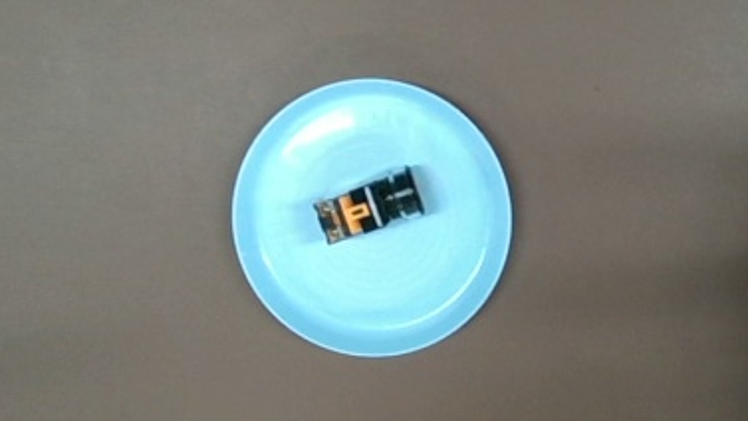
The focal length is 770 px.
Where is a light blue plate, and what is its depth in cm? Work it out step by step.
Position in the image: (381, 292)
Opposite edges: (233, 218), (510, 218)
Apparent size = 510 − 233 = 277 px
Physical size ≈ 18.6 cm
Depth = focal length × physical size ÷ apparent size = 770 × 18.6 ÷ 277 = 51.7 cm
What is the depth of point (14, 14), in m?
0.51
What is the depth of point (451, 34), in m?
0.51
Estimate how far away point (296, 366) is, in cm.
54.9
